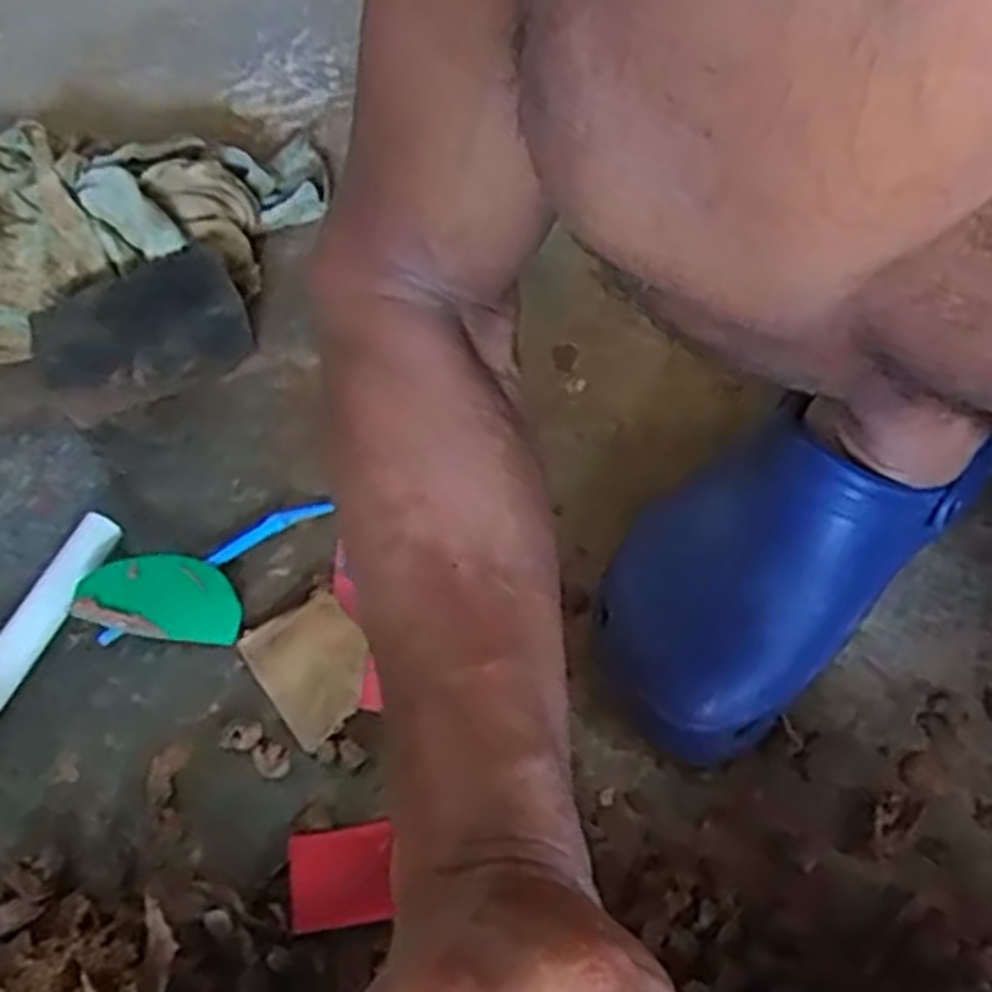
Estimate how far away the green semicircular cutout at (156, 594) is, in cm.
54.8
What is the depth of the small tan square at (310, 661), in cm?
52.4
